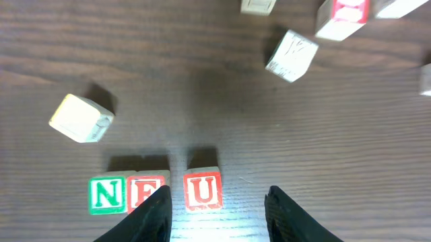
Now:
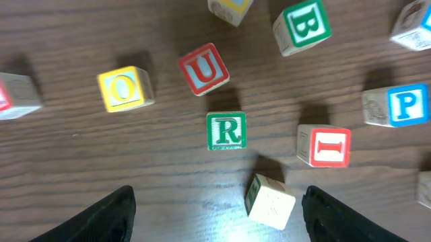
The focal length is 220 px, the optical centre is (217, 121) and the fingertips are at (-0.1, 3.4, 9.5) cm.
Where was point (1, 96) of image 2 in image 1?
out of view
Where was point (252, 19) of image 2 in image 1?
out of view
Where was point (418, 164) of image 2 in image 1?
[421, 59]
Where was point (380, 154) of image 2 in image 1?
[388, 45]
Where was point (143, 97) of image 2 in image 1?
out of view
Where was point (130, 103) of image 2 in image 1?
out of view
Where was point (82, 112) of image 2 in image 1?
out of view
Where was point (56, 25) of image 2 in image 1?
out of view
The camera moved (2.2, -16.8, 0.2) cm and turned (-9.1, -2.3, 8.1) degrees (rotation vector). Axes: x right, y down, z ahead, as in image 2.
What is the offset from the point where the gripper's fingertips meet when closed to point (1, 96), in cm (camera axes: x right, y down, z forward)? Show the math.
Same point in image 1: out of view, so can't triangulate
Depth by eye: about 16.4 cm
Right of the camera: about -16.3 cm
Down from the camera: about -1.9 cm
Offset = (right, down, depth) - fingertips = (-16.3, -1.9, 16.4) - (-0.1, 3.4, 9.5) = (-16.2, -5.3, 6.9) cm
Would the fingertips close on that exact spot? no
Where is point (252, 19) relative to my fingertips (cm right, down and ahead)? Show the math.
Same point in image 1: out of view, so can't triangulate
Depth by eye: about 18.8 cm
Right of the camera = (x - centre x) * depth / focal length = (252 - 217) * 18.8 / 220 = 3.0 cm
Down from the camera = (y - centre y) * depth / focal length = (19 - 121) * 18.8 / 220 = -8.7 cm
Offset = (right, down, depth) - fingertips = (3.0, -8.7, 18.8) - (-0.1, 3.4, 9.5) = (3.1, -12.1, 9.3) cm
Would the fingertips close on that exact spot? no
